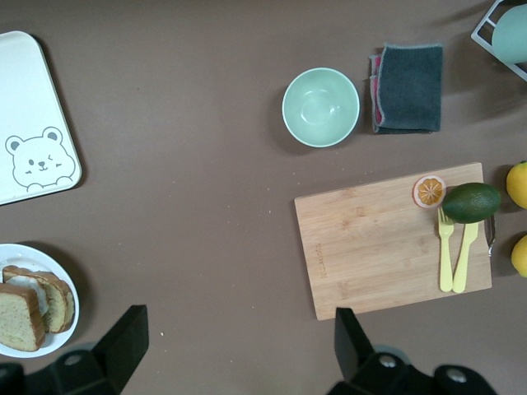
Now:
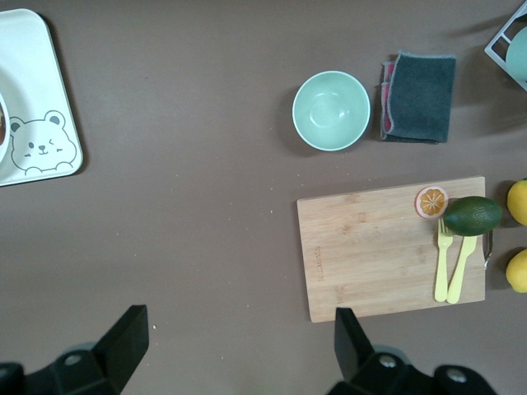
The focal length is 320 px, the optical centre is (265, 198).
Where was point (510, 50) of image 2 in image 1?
[496, 34]
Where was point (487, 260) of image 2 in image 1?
[490, 247]
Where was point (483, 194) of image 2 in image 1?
[481, 180]
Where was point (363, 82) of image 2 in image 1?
[351, 77]
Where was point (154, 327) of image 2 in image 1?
[162, 333]
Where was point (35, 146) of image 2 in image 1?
[35, 163]
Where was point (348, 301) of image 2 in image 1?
[353, 297]
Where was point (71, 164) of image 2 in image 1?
[70, 178]
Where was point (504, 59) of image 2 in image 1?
[490, 43]
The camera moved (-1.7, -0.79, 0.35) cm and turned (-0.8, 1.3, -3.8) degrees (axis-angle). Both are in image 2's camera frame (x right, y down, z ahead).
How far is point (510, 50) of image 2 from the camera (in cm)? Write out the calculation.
Match in image 1: (496, 34)
Lens distortion: small
Corrected for the turn = (496, 34) rotated by (0.8, -1.3, 3.8) degrees = (497, 46)
Shift in x = 497 − 510 = -13 px
Pixels from centre = 497 − 265 = 232 px
Depth = (focal length × move right − pixels from centre × move ahead) ÷ shift = (320 × (-1.7) − 232 × 0.35) ÷ (-13) = (-544 − 81.2) ÷ (-13) = -625.2 ÷ (-13) = 48.1 cm
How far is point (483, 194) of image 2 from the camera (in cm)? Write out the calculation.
Match in image 1: (481, 180)
Lens distortion: small
Corrected for the turn = (481, 180) rotated by (0.8, -1.3, 3.8) degrees = (472, 190)
Shift in x = 472 − 483 = -11 px
Pixels from centre = 472 − 265 = 207 px
Depth = (focal length × move right − pixels from centre × move ahead) ÷ shift = (320 × (-1.7) − 207 × 0.35) ÷ (-11) = (-544 − 72.45) ÷ (-11) = -616.45 ÷ (-11) = 56.0 cm
